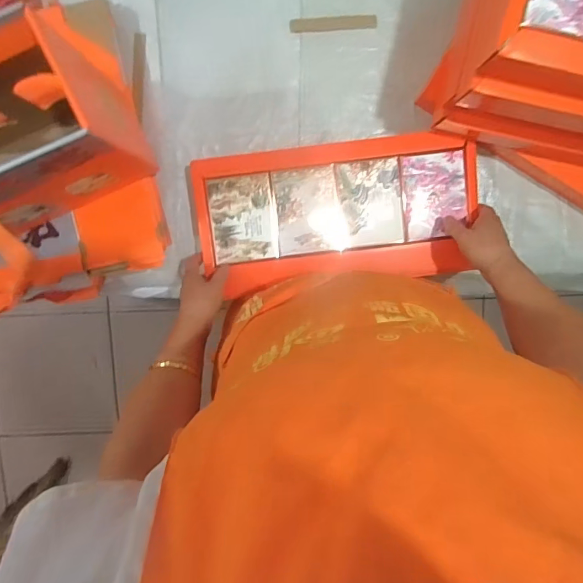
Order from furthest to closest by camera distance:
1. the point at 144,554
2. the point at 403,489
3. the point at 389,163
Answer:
1. the point at 389,163
2. the point at 144,554
3. the point at 403,489

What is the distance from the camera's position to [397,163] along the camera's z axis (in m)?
0.65

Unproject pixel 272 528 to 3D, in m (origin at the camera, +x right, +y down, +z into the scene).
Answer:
(-0.008, 0.097, 0.178)

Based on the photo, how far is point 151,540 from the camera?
0.693 ft

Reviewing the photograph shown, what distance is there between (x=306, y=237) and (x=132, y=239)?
0.864 ft

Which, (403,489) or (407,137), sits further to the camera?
(407,137)

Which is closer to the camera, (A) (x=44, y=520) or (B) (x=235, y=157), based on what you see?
(A) (x=44, y=520)

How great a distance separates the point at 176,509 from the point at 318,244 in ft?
1.60

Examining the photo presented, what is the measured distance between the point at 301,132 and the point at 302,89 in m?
0.06

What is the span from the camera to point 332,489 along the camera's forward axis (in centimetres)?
18.1

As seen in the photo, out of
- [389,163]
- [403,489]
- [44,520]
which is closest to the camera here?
[403,489]

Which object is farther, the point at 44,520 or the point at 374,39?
the point at 374,39

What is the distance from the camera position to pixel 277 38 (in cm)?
66.3

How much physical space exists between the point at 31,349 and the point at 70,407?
0.916ft

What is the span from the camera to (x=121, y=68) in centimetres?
64.4

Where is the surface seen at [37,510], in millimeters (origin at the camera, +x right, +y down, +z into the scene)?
(-189, 163, 321)

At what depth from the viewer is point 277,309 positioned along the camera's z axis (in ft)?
1.60

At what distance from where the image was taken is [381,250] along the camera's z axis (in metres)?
0.68

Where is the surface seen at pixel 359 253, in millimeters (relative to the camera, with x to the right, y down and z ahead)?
(107, -59, 679)

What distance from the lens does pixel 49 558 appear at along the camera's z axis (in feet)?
0.90

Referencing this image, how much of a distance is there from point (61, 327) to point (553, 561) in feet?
5.47

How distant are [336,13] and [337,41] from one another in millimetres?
39

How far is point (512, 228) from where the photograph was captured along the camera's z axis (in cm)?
71.2
